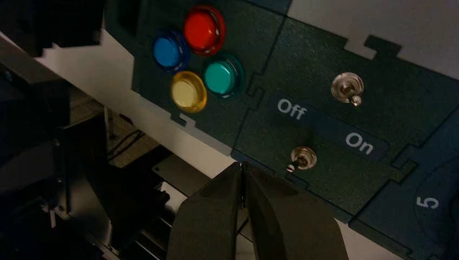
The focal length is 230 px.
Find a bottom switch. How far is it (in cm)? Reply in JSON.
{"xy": [303, 158], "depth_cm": 15.7}
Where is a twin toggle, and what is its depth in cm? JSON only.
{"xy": [347, 88], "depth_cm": 13.3}
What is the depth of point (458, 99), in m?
0.114
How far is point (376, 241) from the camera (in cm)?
15.8
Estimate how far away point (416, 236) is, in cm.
14.5
